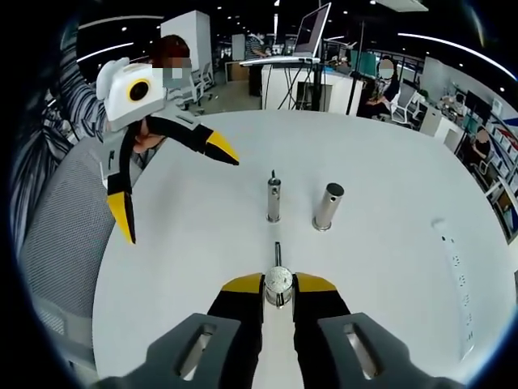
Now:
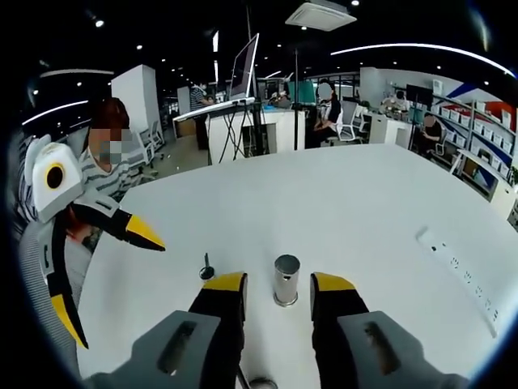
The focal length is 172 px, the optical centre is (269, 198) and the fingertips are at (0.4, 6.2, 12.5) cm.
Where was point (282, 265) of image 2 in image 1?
[330, 188]
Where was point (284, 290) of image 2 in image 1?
[324, 214]
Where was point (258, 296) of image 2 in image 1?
[298, 217]
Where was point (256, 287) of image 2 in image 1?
[297, 209]
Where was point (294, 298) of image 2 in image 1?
[327, 226]
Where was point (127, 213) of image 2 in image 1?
[208, 129]
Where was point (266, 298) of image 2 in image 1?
[305, 220]
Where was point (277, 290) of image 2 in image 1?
[317, 214]
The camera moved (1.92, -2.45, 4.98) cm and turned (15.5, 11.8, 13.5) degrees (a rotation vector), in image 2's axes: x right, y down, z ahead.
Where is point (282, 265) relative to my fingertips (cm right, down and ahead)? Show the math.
In image 1: (330, 188)
Lens distortion: too large to triangulate
Depth ≈ 12.1 cm
Right of the camera ≈ 0.9 cm
Down from the camera ≈ 5.1 cm
Offset = (right, down, depth) - fingertips = (0.9, 5.1, 12.1) - (0.4, 6.2, 12.5) = (0.5, -1.1, -0.4) cm
Would closing now pinch that exact spot? maybe
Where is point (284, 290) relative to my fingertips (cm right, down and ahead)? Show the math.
In image 1: (324, 214)
Lens distortion: too large to triangulate
Depth ≈ 13.1 cm
Right of the camera ≈ 1.3 cm
Down from the camera ≈ 7.9 cm
Offset = (right, down, depth) - fingertips = (1.3, 7.9, 13.1) - (0.4, 6.2, 12.5) = (0.9, 1.7, 0.6) cm
Would closing now pinch that exact spot? maybe
